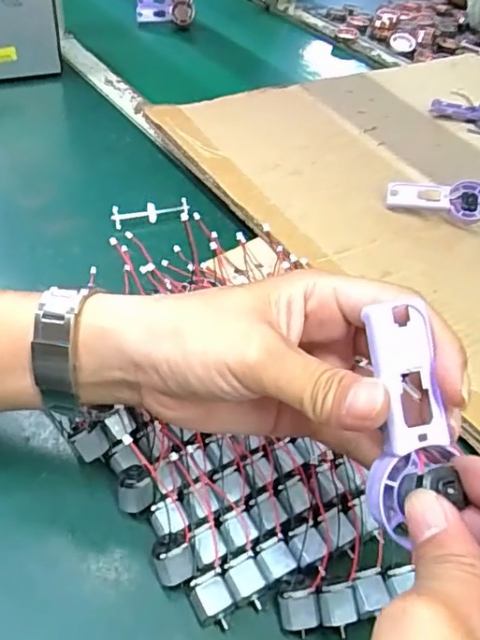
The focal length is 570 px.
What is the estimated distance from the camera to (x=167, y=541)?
30.1 cm

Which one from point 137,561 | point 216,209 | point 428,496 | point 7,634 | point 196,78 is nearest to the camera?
point 428,496

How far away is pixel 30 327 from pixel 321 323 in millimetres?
137

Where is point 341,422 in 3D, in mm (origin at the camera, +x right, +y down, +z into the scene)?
(38, 39, 216)

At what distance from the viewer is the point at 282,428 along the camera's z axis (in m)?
0.274

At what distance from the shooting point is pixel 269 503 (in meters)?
0.331

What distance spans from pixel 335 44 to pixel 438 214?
0.547 m

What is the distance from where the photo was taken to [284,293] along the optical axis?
0.824 feet

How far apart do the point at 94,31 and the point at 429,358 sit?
950 mm

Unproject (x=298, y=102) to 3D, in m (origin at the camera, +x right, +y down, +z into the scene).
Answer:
(0.069, -0.258, 0.670)

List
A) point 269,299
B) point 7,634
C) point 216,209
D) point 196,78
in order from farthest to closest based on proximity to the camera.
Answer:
point 196,78 → point 216,209 → point 7,634 → point 269,299

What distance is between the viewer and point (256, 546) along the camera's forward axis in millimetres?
314

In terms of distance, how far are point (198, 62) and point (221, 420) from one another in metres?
0.782

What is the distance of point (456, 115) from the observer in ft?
2.321

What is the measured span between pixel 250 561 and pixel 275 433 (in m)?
0.083

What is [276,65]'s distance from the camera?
904 millimetres

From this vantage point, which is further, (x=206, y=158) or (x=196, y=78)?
(x=196, y=78)

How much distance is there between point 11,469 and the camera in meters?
0.353

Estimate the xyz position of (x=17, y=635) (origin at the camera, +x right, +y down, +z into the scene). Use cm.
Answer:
(-11.2, 15.9, 28.7)

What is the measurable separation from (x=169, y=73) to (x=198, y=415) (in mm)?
789

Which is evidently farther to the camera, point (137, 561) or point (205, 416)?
point (137, 561)

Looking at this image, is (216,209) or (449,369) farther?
(216,209)

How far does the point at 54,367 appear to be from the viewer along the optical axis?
11.40 inches
